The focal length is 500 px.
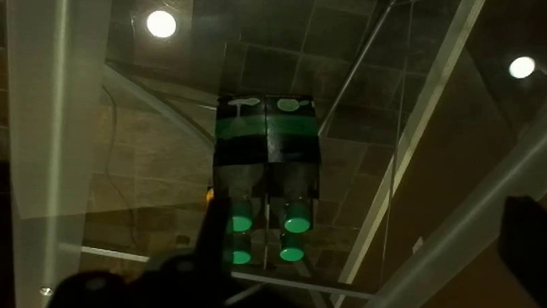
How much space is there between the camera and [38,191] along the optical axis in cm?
71.4

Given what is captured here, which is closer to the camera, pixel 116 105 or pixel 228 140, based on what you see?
pixel 228 140

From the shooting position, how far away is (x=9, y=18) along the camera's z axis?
51.9 centimetres

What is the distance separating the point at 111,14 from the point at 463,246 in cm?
62.1

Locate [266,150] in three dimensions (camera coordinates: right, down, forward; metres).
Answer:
(-0.007, -0.003, 0.499)

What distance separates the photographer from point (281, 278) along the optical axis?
36.42 inches

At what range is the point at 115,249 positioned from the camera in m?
0.837

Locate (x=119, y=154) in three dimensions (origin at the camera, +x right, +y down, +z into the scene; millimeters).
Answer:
(-208, 0, 679)

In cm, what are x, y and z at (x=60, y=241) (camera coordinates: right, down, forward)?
(-34.4, 14.1, 81.2)

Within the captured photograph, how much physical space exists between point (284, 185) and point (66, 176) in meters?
0.368

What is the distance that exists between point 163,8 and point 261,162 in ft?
0.651

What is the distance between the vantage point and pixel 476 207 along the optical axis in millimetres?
734

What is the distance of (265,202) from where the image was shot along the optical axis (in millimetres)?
494

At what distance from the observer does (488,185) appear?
709 millimetres

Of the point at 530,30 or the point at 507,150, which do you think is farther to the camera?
the point at 507,150

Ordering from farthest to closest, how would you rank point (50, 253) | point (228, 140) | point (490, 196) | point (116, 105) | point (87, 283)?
point (50, 253), point (490, 196), point (116, 105), point (228, 140), point (87, 283)

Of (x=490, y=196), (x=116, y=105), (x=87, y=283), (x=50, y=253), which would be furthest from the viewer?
(x=50, y=253)

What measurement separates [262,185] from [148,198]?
0.313 m

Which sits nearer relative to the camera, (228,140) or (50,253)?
(228,140)

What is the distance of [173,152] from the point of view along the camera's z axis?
681 millimetres

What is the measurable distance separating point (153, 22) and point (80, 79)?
0.121m

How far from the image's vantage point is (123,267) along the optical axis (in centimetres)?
87.5

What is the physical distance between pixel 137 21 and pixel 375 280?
654 millimetres
